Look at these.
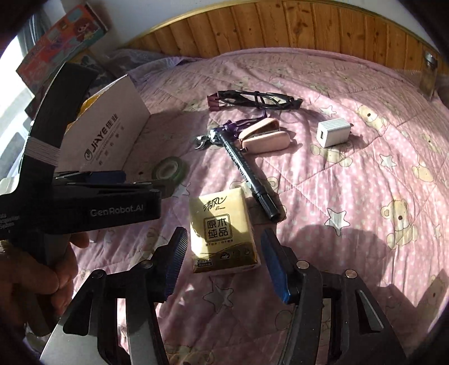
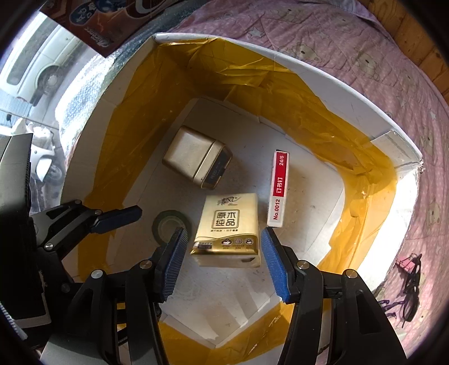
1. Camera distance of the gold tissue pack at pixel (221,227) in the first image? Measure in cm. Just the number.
11.3
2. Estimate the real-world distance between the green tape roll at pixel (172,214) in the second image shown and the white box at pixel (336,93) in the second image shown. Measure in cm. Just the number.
21.0
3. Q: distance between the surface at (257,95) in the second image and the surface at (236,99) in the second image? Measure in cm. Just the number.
3.4
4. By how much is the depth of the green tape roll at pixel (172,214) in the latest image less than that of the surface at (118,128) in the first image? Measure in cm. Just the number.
5.8
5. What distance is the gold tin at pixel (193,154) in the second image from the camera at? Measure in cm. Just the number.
16.6
